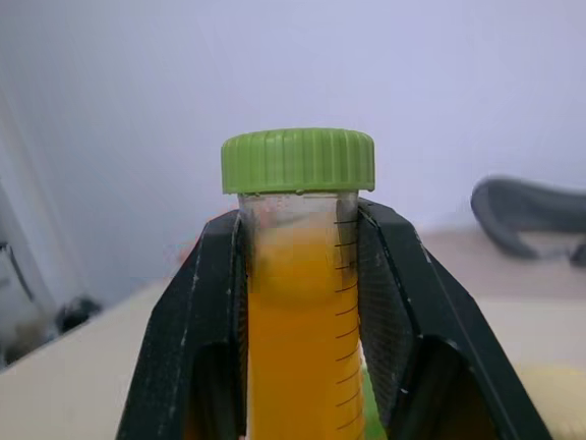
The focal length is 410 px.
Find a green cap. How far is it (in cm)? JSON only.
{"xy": [311, 159], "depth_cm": 7.7}
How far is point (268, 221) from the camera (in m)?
0.083
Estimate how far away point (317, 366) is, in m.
0.085
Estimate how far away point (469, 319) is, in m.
0.060
